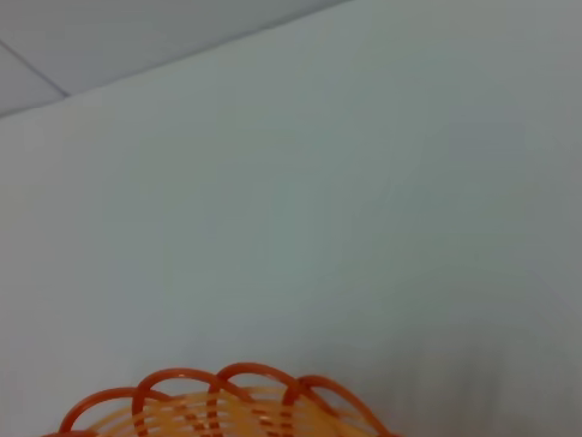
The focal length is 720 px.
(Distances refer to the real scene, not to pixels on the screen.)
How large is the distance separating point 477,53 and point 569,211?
0.10 m

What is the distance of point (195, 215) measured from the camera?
37.9 cm

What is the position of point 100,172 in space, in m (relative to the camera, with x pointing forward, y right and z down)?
(0.460, -0.119, -0.029)

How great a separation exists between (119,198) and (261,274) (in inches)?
5.53

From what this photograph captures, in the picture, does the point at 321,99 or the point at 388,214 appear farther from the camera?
the point at 321,99

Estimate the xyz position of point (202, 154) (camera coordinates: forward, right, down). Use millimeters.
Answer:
(404, -49, -35)

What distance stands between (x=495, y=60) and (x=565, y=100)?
4.3cm

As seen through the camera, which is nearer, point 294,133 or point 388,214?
point 388,214

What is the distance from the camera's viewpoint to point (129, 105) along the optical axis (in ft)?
1.59

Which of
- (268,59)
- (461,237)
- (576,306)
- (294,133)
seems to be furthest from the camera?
(268,59)

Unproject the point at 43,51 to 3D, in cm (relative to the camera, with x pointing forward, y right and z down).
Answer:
(50.1, -16.6, -11.3)

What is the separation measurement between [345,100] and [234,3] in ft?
0.35

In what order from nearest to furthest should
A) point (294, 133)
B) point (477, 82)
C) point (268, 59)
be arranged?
1. point (477, 82)
2. point (294, 133)
3. point (268, 59)

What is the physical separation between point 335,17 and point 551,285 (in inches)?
8.38

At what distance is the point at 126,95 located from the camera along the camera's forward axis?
0.49 meters

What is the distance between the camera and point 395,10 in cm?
37.0

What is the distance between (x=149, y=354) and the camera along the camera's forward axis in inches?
13.49

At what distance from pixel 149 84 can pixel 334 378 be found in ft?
0.91

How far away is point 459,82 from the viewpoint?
1.041 feet

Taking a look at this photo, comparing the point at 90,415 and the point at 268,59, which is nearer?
the point at 90,415

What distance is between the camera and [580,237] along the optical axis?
0.24 metres

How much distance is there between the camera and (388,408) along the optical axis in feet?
0.83

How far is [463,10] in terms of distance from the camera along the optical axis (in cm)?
34.0
